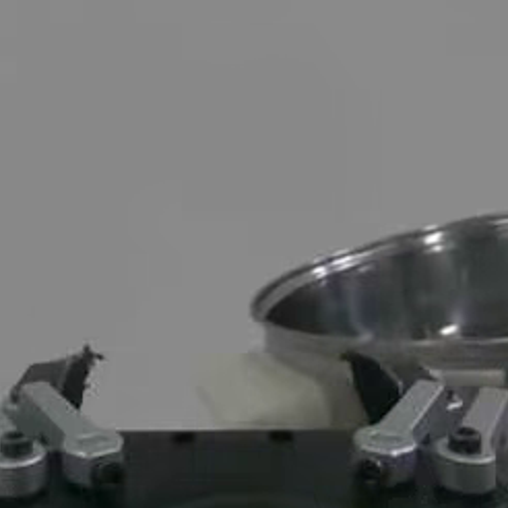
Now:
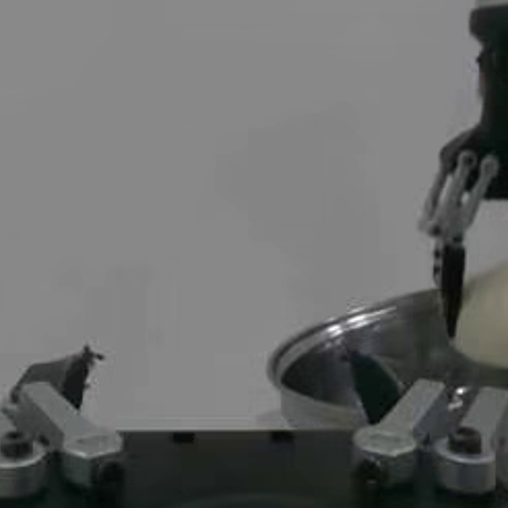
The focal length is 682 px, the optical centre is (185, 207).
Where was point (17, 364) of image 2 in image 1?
[1, 318]
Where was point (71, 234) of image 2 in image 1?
[51, 185]
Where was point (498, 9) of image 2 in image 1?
moved
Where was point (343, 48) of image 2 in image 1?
out of view
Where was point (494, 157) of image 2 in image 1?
moved
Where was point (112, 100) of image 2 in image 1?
[90, 47]
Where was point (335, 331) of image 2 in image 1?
[320, 273]
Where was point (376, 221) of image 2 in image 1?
[361, 168]
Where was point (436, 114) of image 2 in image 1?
[421, 58]
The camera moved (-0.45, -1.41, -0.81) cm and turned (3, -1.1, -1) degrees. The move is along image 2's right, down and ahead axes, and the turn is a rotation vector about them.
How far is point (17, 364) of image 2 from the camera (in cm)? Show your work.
In image 1: (1, 318)
Lens distortion: small
Corrected for the turn = (1, 318) rotated by (-3, 1.1, 1) degrees = (11, 351)
Disparity in y = 351 − 364 = -13 px
Pixels from centre = 351 − 207 = 144 px
Depth = (focal length × move down − pixels from centre × move ahead) ÷ disparity = (682 × (-1.41) − 144 × (-0.81)) ÷ (-13) = (-961.62 − (-116.64)) ÷ (-13) = -844.98 ÷ (-13) = 65.0 cm
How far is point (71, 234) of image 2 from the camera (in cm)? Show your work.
In image 1: (51, 185)
Lens distortion: small
Corrected for the turn = (51, 185) rotated by (-3, 1.1, 1) degrees = (65, 219)
Disparity in y = 219 − 234 = -15 px
Pixels from centre = 219 − 207 = 12 px
Depth = (focal length × move down − pixels from centre × move ahead) ÷ disparity = (682 × (-1.41) − 12 × (-0.81)) ÷ (-15) = (-961.62 − (-9.72)) ÷ (-15) = -951.9 ÷ (-15) = 63.5 cm
